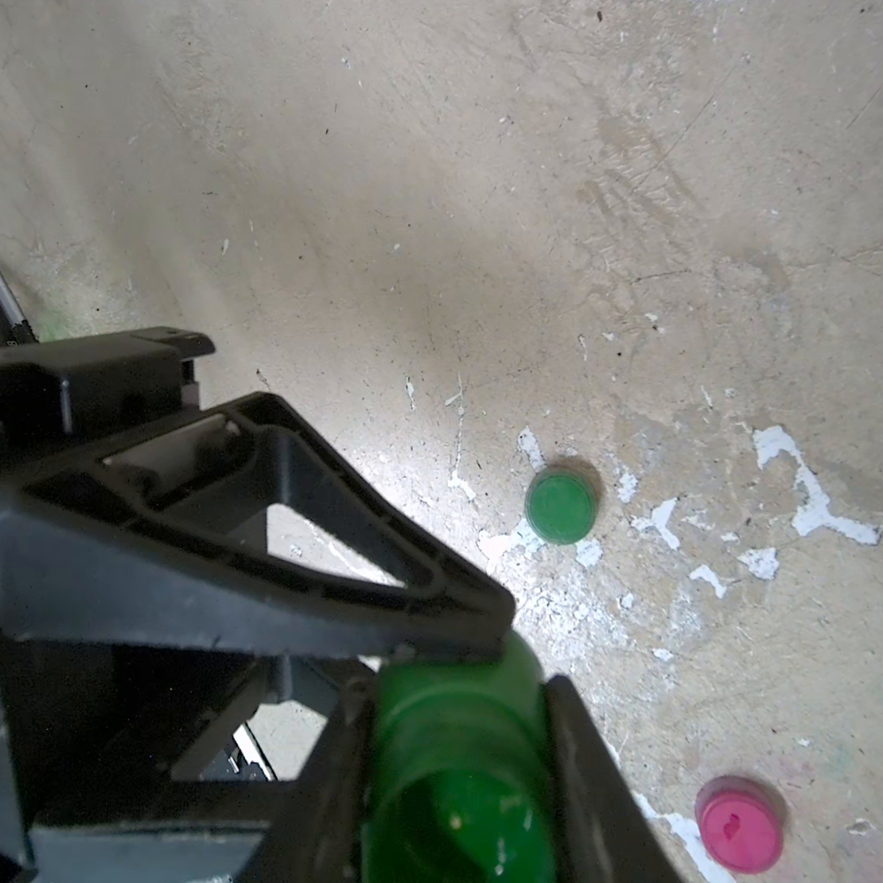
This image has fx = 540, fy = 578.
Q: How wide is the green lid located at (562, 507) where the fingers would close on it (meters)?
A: 0.032 m
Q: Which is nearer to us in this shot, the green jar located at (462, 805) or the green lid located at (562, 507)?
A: the green jar
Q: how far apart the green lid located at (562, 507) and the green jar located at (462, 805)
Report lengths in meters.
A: 0.179 m
